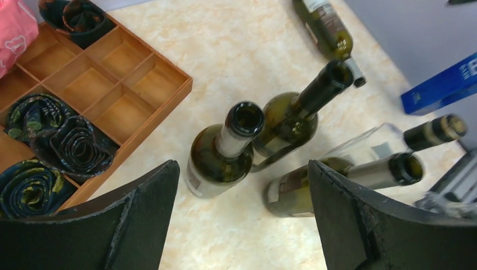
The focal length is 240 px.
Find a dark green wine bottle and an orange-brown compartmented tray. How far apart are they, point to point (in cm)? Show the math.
Dark green wine bottle: pixel (292, 109), depth ≈ 28.1 cm
Orange-brown compartmented tray: pixel (118, 82), depth ≈ 41.7 cm
Difference across the image ≈ 27.8 cm
Depth difference = 41.7 - 28.1 = 13.6 cm
Total distance = sqrt(difference across the image^2 + depth difference^2) = sqrt(27.8^2 + 13.6^2) = 30.9 cm
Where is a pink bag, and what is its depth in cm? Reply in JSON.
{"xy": [18, 25], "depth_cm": 36.2}
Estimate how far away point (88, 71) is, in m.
0.453
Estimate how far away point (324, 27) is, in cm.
57.4
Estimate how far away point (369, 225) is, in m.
0.078
